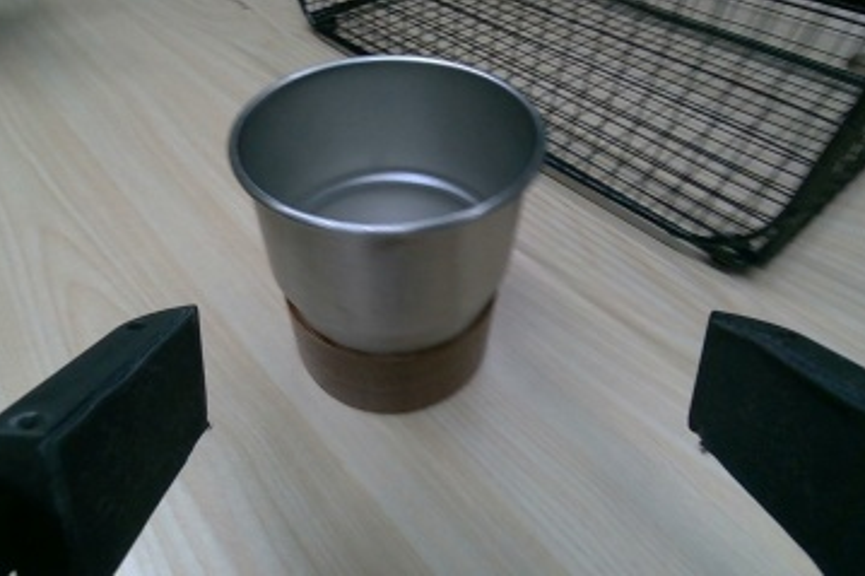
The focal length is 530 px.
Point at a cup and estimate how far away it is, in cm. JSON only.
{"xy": [386, 148], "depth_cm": 17.9}
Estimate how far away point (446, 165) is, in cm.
17.7
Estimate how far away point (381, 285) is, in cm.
12.2
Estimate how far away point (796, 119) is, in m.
0.28
